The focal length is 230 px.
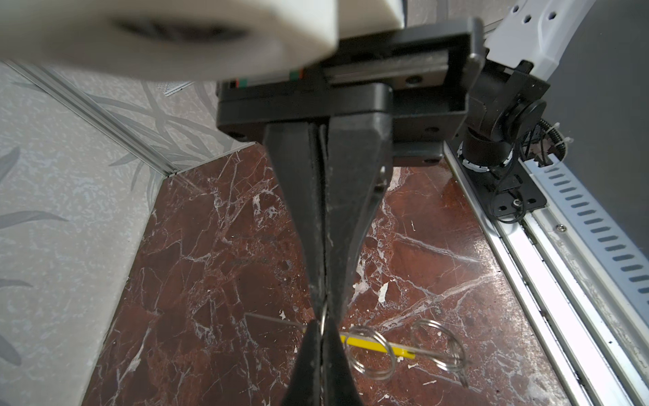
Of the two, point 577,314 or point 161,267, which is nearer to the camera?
point 577,314

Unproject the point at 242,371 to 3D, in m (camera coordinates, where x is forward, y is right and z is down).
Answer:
(0.338, -0.121, 0.232)

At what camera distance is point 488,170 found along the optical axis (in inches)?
13.59

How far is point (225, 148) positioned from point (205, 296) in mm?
433

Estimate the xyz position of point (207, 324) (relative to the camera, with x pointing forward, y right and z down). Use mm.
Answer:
(395, -202, 195)

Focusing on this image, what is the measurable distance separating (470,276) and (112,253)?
0.732m

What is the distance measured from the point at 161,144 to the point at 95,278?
35.8 centimetres

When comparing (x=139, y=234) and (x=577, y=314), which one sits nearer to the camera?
(x=577, y=314)

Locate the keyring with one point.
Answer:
(400,351)

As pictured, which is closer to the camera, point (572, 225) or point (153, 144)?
point (572, 225)

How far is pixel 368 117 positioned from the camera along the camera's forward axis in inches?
3.02

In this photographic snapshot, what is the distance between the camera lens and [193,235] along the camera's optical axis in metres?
0.514

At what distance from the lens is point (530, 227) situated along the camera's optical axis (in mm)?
302

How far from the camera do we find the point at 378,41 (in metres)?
0.078

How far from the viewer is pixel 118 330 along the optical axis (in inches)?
17.89

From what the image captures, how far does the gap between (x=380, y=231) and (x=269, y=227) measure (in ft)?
0.704

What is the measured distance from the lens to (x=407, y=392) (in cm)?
26.5

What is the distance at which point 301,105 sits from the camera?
8.4cm
